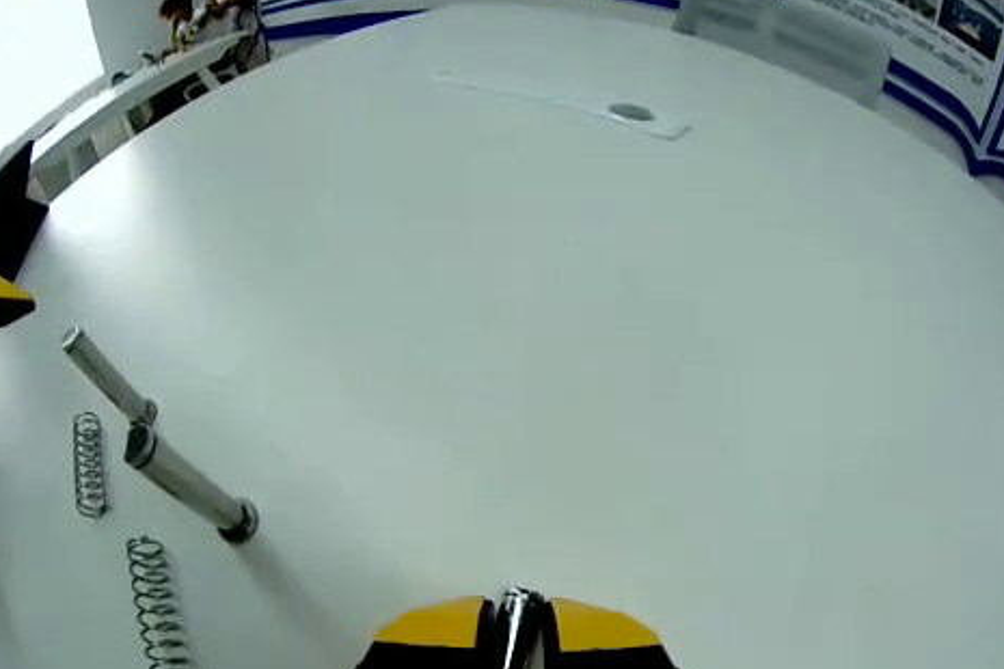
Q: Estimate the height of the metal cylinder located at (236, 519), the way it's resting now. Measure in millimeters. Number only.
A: 59
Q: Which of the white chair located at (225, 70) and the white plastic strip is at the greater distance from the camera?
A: white chair
